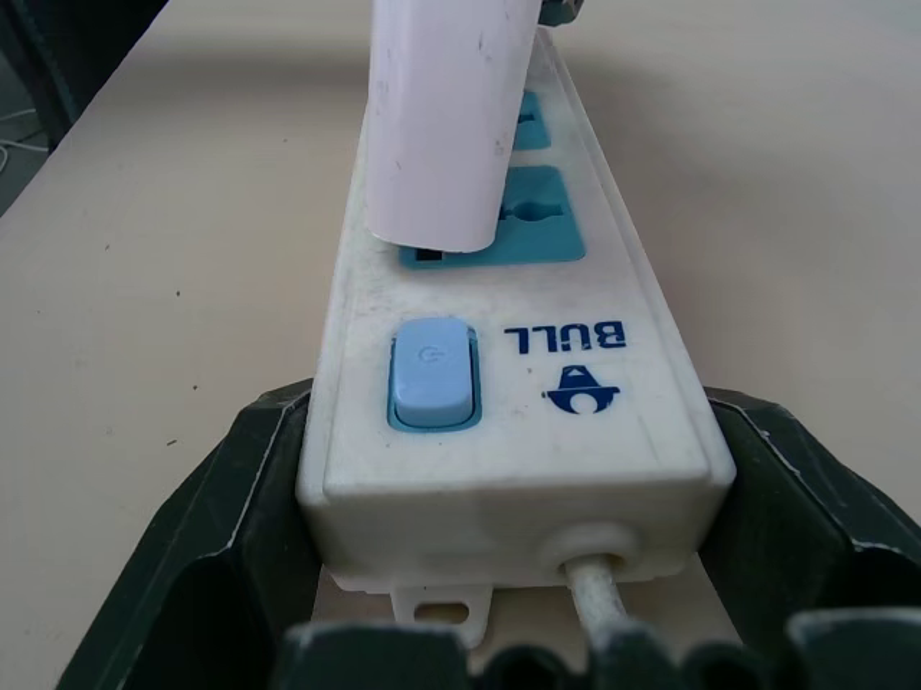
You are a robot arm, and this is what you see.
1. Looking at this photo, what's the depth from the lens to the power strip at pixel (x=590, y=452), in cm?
About 7.0 cm.
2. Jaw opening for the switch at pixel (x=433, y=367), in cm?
1.1 cm or so.
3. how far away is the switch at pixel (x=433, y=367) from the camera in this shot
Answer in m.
0.077 m.
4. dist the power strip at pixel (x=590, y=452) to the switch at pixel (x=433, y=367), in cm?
I'd say 2.3 cm.
